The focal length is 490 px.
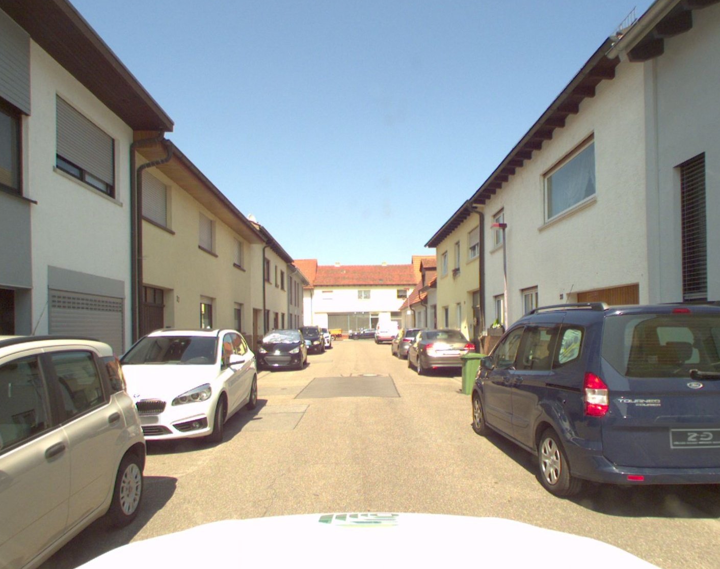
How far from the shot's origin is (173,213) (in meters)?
13.6

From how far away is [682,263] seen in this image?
7.57m

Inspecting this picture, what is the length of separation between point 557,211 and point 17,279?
11651 millimetres

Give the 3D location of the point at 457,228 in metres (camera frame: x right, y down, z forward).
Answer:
(4.60, -2.52, 23.44)

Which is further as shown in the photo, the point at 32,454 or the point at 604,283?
the point at 604,283

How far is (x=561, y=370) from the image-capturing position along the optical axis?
14.5 ft

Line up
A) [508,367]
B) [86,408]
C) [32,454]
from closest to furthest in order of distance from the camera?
1. [32,454]
2. [86,408]
3. [508,367]

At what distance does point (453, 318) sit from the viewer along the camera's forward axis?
80.2 feet

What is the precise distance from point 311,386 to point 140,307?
444cm

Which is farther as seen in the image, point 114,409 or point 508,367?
point 508,367

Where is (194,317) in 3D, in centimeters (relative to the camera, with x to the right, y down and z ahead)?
(-503, 102, 1494)

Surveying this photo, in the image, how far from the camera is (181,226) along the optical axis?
46.6ft

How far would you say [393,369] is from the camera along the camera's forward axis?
1726cm

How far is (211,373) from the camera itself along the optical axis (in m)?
6.75

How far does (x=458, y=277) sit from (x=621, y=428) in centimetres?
1955

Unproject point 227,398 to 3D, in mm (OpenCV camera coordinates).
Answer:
(-1931, 1652, 7077)

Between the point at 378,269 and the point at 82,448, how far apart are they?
60293 millimetres

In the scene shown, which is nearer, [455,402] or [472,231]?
[455,402]

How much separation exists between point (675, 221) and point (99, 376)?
7.98 meters

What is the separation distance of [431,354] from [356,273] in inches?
1868

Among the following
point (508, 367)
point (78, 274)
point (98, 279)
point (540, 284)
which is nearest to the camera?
point (508, 367)

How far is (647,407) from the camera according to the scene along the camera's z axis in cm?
384

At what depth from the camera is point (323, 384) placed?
41.4 ft
